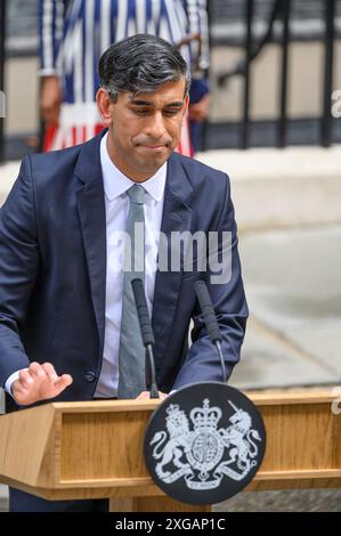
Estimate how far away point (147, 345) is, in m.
6.699
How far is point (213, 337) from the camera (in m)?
6.902
